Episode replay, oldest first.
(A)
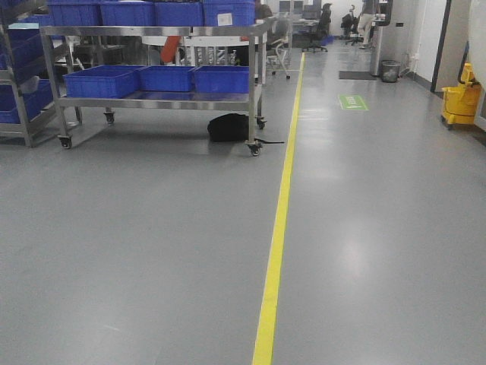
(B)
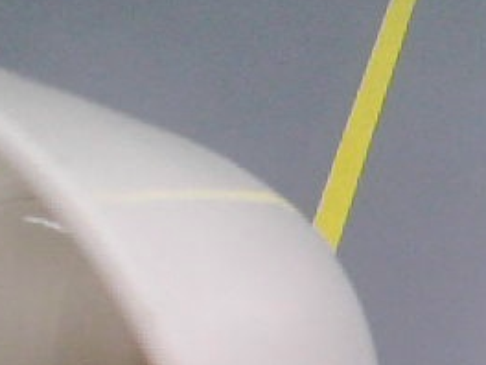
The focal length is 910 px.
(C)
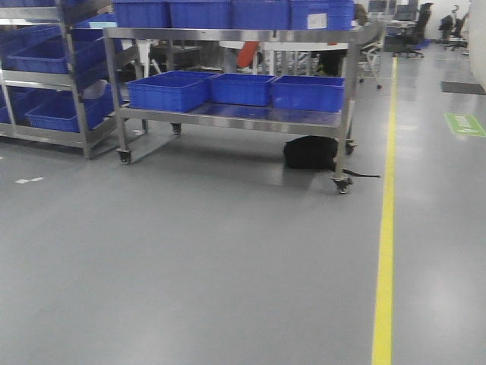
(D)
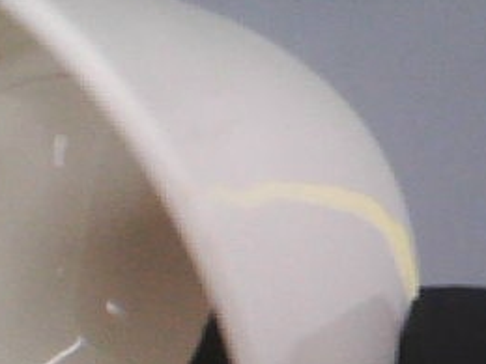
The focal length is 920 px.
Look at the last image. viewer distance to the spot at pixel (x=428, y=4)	5.4 ft
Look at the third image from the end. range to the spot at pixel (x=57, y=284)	0.6 ft
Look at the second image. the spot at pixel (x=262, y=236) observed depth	0.4 ft
